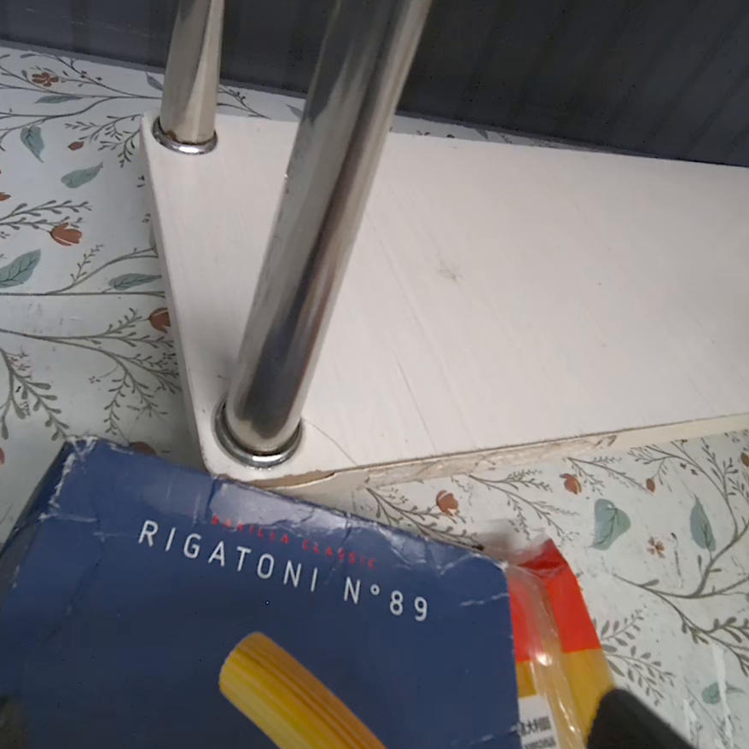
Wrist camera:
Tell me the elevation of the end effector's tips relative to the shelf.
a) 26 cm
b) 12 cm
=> b)
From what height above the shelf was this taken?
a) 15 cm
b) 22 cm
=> b)
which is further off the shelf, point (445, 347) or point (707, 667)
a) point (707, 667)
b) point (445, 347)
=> b)
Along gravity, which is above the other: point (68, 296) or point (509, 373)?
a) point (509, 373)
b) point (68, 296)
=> a)
